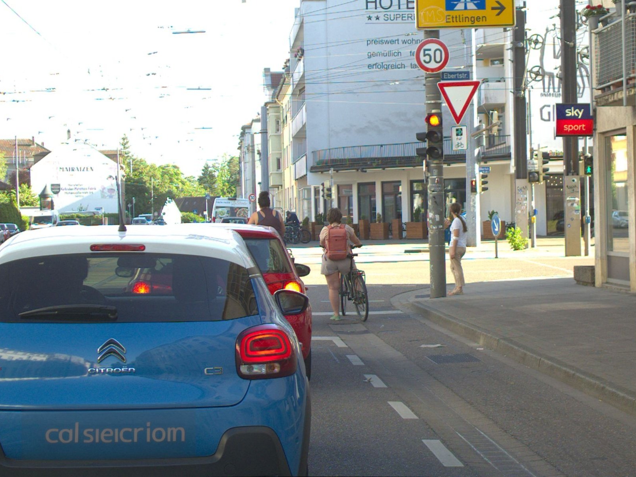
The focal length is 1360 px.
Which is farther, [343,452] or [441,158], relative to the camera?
[441,158]

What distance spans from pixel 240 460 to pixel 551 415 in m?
5.24

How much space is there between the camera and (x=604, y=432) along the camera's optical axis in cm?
952

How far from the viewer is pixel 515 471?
27.4ft

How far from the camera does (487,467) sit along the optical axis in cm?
846

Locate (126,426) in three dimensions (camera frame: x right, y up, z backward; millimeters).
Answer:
(-778, -756, -5521)

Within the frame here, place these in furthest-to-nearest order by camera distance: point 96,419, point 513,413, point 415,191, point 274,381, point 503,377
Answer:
point 415,191
point 503,377
point 513,413
point 274,381
point 96,419

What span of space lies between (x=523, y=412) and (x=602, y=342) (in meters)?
4.20

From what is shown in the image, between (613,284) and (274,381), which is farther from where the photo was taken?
(613,284)

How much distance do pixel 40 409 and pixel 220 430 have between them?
73cm

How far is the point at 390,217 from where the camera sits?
6793cm

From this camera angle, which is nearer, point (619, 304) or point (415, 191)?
point (619, 304)

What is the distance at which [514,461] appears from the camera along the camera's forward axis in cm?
869

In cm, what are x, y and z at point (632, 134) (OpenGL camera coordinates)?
(518, 169, -2245)

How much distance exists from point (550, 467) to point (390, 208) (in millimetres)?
63895

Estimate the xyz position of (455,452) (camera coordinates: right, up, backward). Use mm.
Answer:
(906, -1403, -8985)

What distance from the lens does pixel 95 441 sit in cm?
553

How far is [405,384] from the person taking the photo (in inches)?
497

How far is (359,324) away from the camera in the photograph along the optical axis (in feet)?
65.3

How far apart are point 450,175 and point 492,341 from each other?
53.6 metres

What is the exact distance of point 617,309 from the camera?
723 inches

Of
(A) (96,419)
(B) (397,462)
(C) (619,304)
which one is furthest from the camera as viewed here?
(C) (619,304)

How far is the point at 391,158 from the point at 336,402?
62989 millimetres
